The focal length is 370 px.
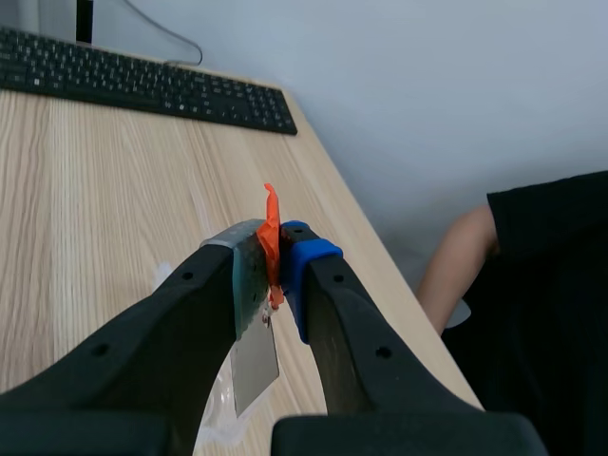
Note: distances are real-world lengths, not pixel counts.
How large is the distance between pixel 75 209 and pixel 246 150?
24.6cm

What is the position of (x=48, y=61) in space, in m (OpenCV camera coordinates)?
(-0.329, -0.208, 0.462)

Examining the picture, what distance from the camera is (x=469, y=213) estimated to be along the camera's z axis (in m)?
0.665

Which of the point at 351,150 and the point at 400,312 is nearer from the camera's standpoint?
the point at 400,312

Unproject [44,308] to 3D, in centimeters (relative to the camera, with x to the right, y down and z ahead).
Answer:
(-21.2, 6.6, 29.3)

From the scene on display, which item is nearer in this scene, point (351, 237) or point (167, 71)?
point (351, 237)

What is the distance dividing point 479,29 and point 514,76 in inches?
3.83

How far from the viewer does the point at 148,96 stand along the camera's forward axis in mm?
508

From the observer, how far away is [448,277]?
62.9cm

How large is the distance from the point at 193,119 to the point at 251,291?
1.568ft

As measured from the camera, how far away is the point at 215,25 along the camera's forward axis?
27.20 inches

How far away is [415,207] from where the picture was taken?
31.78 inches

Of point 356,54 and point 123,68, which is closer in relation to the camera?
point 123,68

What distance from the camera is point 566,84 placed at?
594mm

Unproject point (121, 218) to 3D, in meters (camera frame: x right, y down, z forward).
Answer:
(-0.193, -0.008, 0.378)

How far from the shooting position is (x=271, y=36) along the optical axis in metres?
0.677

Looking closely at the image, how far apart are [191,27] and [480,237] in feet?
2.147

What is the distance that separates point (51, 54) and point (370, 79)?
488 millimetres

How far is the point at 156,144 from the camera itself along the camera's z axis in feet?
1.542

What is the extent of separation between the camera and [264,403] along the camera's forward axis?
31.7 centimetres

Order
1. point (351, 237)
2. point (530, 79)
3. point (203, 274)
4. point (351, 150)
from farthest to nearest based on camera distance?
point (351, 150) → point (530, 79) → point (351, 237) → point (203, 274)

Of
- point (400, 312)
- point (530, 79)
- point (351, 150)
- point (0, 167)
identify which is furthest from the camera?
point (351, 150)

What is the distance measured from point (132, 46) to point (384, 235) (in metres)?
0.676
